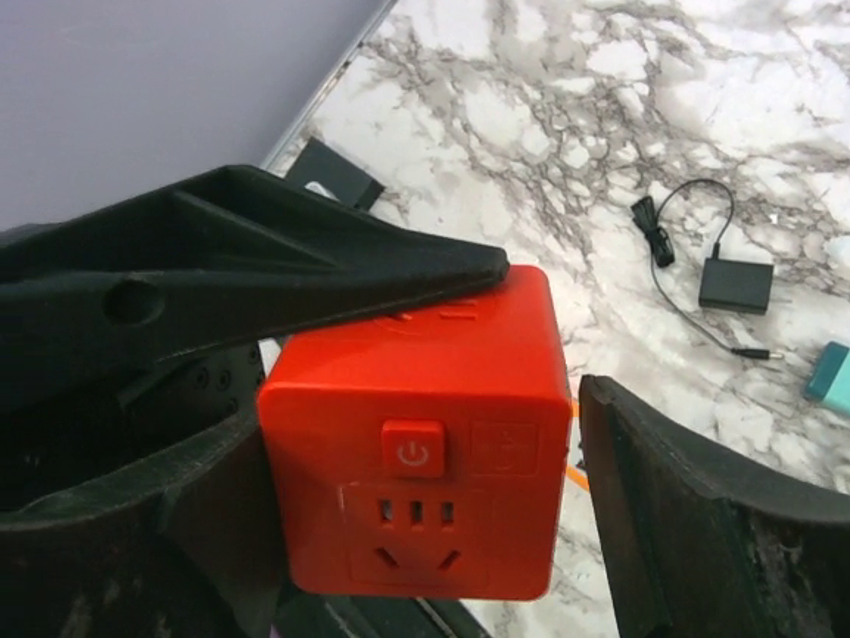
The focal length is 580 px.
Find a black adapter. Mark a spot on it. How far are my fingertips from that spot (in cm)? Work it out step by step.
Where the fingertips would meet: at (453, 390), depth ≈ 14.9 cm
Black adapter: at (734, 285), depth ≈ 42.5 cm
Ahead = object depth − fingertip depth = 42.5 − 14.9 = 27.6 cm
Right of the fingertips ≈ 19.7 cm
Down from the fingertips ≈ -4.2 cm
Distance = √(ahead² + right² + down²) = √(27.6² + 19.7² + (-4.2)²) = 34.2 cm
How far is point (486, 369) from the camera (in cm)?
10.9
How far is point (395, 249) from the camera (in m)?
0.138
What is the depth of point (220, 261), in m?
0.135
